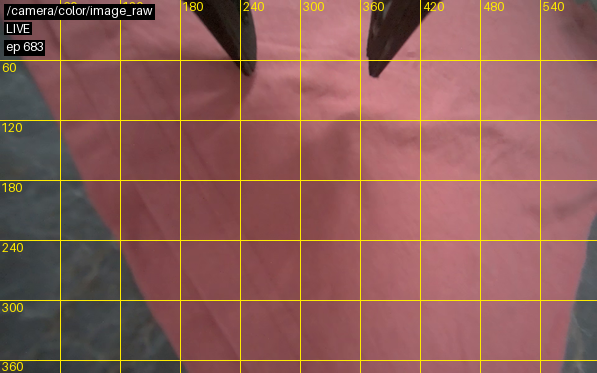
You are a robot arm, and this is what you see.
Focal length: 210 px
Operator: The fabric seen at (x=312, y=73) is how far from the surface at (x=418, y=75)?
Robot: 7.7 centimeters
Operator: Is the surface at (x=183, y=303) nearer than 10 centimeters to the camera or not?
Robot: Yes
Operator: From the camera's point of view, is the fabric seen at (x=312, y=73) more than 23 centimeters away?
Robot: No
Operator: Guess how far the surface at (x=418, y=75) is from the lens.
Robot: 13.9 centimeters
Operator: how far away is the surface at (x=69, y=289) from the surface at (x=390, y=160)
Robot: 13.3 centimeters
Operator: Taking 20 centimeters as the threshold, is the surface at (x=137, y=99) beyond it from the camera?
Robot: No
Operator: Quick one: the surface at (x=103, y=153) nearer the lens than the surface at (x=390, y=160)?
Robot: Yes
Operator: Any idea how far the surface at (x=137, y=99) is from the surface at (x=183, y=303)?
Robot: 7.2 centimeters
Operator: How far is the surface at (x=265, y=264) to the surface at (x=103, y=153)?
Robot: 6.7 centimeters
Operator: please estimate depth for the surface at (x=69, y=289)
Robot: 6.1 centimeters
